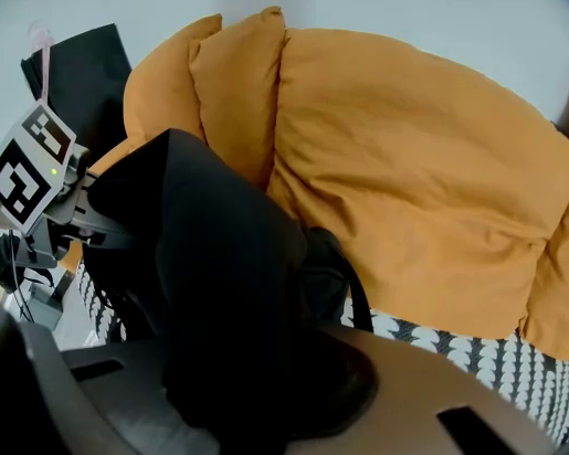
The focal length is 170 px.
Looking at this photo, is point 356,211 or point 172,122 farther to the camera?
point 172,122

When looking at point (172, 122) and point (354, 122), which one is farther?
point (172, 122)

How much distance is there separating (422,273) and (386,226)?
0.230 ft

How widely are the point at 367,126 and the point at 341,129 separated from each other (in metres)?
0.027

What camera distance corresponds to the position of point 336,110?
0.521 ft

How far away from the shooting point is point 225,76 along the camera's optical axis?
0.656 feet

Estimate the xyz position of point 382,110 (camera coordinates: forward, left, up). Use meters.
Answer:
(0.136, -0.100, 0.117)

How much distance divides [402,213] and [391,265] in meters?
0.058

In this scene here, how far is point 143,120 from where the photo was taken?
0.933 ft

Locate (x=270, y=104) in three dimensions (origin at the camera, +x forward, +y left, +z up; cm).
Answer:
(22.4, 2.1, 19.1)

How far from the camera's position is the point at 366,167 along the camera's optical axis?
0.162 meters

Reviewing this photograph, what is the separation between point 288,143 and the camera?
0.208 metres

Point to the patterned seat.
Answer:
[476,366]

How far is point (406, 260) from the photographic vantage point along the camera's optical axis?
0.528 ft

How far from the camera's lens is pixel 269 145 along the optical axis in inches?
10.44

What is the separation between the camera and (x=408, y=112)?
0.124 metres

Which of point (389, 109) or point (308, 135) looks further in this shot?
point (308, 135)

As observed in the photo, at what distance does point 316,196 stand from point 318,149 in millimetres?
55
